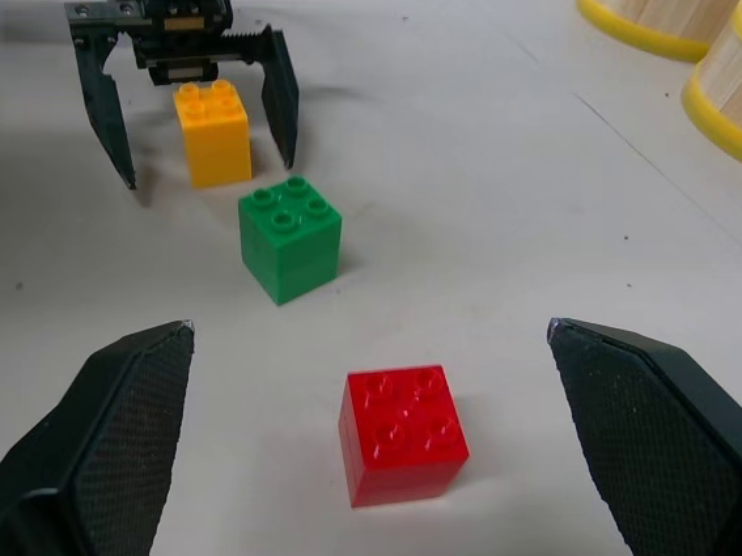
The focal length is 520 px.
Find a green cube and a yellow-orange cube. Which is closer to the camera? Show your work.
Green cube: pixel (291, 228), depth: about 18.4 cm
Yellow-orange cube: pixel (212, 111), depth: about 22.9 cm
Compare the depths: 18.4 < 22.9
Answer: green cube
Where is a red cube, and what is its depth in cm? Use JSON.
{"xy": [403, 444], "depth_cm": 13.4}
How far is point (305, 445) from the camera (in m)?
0.173
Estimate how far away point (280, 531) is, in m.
0.155
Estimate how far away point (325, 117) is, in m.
0.294
